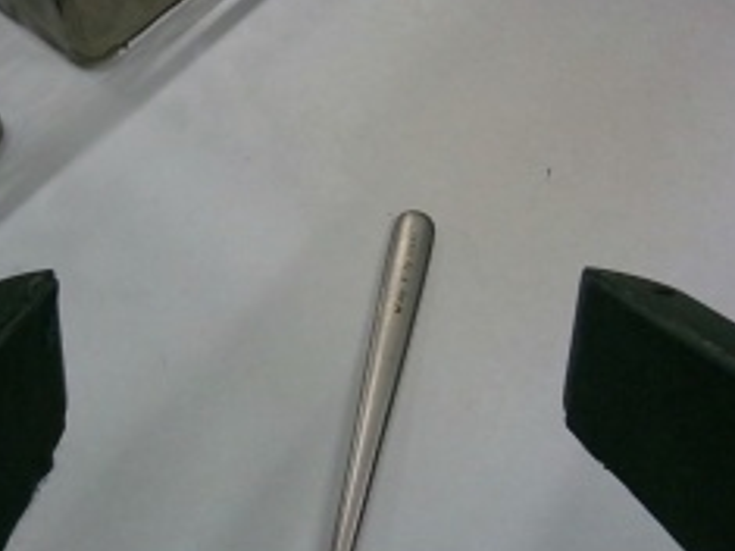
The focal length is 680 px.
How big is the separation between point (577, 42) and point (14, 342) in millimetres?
251

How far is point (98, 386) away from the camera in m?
0.186

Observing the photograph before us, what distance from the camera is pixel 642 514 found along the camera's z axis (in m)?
0.198

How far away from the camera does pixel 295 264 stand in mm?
213

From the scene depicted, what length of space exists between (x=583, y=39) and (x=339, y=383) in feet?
0.556

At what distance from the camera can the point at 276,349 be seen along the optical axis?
0.200 meters

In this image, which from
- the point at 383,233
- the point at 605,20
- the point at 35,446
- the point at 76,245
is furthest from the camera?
the point at 605,20

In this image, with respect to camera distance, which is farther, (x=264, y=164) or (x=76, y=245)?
(x=264, y=164)

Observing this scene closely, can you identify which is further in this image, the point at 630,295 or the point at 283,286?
the point at 283,286

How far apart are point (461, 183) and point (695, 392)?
0.524 feet

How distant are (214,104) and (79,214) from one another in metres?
0.062

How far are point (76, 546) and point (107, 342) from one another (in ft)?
0.184

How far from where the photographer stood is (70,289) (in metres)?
0.197

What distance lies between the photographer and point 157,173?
0.719 ft

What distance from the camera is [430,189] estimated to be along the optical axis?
0.766 feet

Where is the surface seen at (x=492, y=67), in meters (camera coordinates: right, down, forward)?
(0.045, -0.078, 0.261)

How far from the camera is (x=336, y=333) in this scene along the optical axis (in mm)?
206

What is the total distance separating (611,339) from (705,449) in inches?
0.70

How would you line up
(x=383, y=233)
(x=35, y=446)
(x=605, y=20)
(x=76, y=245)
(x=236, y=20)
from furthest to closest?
1. (x=605, y=20)
2. (x=236, y=20)
3. (x=383, y=233)
4. (x=76, y=245)
5. (x=35, y=446)

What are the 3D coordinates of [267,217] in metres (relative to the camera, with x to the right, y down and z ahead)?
(-0.033, -0.019, 0.219)

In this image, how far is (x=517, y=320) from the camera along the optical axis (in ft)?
0.713

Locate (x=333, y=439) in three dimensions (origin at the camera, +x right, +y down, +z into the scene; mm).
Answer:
(-10, 46, 192)

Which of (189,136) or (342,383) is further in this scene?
(189,136)
